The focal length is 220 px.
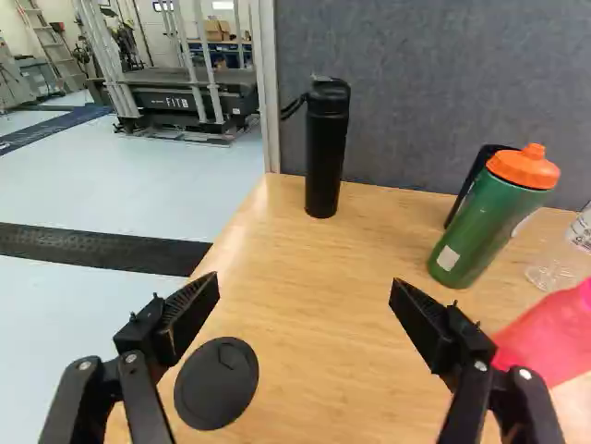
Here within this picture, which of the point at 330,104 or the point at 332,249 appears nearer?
the point at 330,104

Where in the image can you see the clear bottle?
(554, 271)

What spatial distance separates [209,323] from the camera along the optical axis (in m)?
0.30

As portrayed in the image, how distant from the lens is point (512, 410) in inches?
3.69

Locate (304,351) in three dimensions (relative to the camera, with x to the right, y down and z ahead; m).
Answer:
(0.001, 0.154, 0.279)

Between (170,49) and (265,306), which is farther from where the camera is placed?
(170,49)

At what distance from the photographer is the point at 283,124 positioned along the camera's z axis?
568mm

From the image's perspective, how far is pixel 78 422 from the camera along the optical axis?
76mm

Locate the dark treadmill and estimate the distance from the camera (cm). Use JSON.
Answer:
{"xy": [231, 100], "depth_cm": 235.1}

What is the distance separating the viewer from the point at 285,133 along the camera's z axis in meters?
0.58

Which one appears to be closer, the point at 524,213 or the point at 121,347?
the point at 121,347

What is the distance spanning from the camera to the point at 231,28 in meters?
4.32

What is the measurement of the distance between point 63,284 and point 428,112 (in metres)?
1.83

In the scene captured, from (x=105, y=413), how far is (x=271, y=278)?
0.27 m

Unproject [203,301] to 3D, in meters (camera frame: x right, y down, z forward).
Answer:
(-0.071, 0.050, 0.156)

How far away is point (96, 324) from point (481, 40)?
167.4 cm

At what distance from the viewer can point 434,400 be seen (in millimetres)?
246

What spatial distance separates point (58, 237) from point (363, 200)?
1961 mm

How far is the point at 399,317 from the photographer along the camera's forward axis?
0.17m
